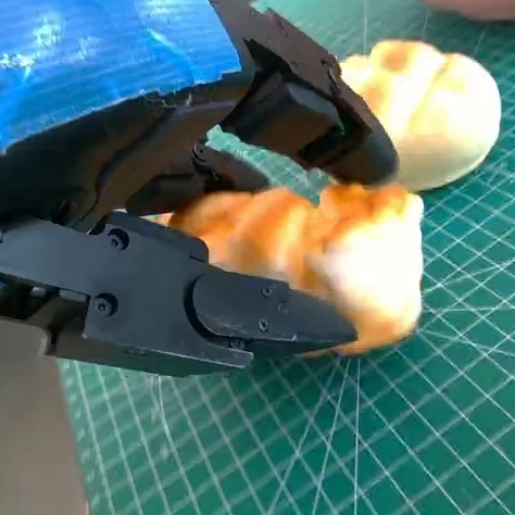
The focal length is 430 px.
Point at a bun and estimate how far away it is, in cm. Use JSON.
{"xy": [434, 112], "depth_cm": 17.0}
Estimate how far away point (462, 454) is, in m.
0.126
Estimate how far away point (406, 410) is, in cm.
13.9
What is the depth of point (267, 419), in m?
0.155
